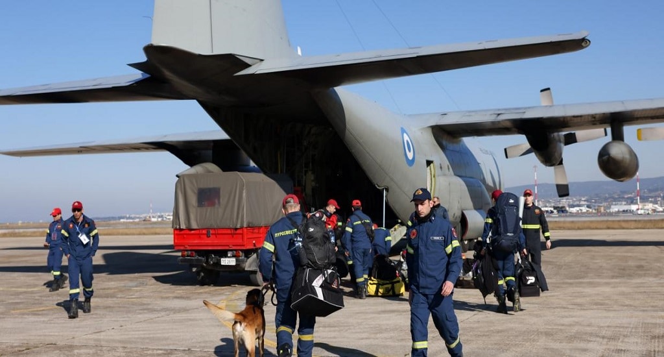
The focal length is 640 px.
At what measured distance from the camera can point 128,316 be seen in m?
9.97

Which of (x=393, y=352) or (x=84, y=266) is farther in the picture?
(x=84, y=266)

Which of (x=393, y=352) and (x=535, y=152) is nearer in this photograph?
(x=393, y=352)

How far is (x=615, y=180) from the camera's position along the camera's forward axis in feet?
61.5

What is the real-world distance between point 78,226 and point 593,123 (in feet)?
49.1

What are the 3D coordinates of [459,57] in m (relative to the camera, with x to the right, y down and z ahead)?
(2.00, -1.90, 10.10)

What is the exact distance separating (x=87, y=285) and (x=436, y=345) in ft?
19.5

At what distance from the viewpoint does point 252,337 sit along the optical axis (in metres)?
6.06

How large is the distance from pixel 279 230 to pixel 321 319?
340cm

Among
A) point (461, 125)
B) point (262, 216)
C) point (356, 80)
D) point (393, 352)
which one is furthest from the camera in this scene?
point (461, 125)

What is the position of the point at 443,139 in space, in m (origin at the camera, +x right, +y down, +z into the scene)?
(3.46, -1.19, 19.91)

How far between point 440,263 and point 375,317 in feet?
11.5

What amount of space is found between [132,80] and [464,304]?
7.22 m

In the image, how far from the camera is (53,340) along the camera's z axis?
793 cm

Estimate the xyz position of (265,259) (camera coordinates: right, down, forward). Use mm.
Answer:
(-648, 787, 6266)

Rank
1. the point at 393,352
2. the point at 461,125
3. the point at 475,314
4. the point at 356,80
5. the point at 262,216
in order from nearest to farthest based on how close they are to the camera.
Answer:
the point at 393,352
the point at 475,314
the point at 356,80
the point at 262,216
the point at 461,125

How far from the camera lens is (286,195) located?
1467 cm

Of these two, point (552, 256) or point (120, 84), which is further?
point (552, 256)

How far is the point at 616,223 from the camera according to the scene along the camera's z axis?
45.0 m

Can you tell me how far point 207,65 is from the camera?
10711 mm

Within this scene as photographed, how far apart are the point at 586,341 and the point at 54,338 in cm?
642

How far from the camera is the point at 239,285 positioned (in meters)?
14.0

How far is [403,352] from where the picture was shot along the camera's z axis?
22.5ft
